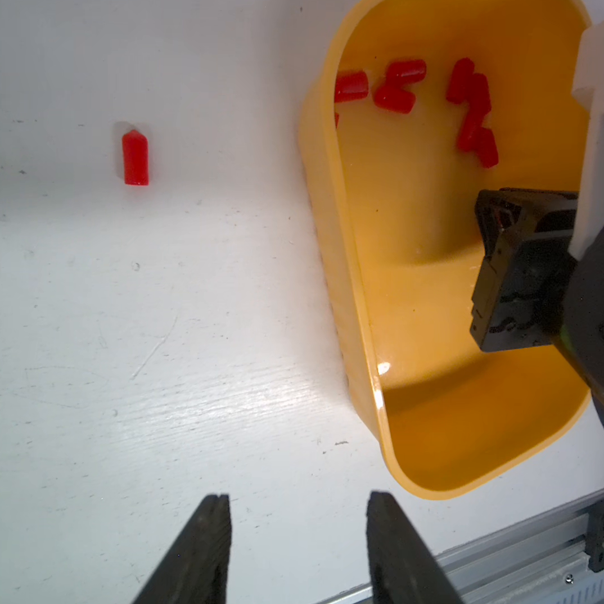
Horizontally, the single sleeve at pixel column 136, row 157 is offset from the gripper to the left.
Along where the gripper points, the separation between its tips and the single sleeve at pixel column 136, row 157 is 0.132 meters.
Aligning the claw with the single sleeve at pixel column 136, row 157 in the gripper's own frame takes 0.081 meters left and 0.062 meters up.
